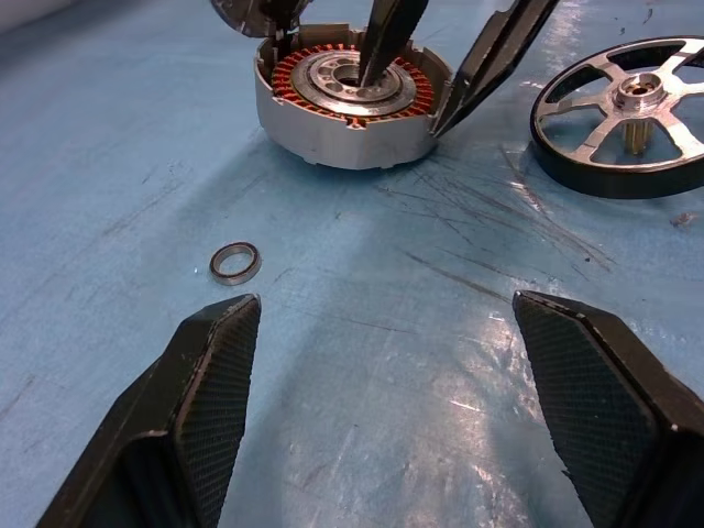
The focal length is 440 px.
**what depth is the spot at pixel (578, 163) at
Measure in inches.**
Close to 6.6 in.

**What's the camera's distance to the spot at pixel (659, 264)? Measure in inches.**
It's roughly 5.9 in from the lens.

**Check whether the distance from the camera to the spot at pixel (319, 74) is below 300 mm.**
Yes.

